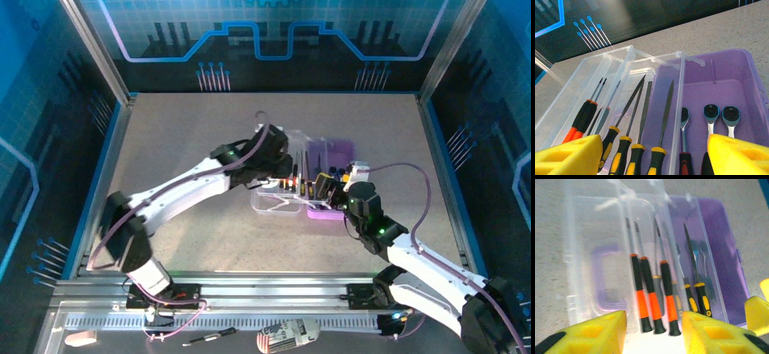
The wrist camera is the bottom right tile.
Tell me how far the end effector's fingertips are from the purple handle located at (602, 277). about 20.5cm
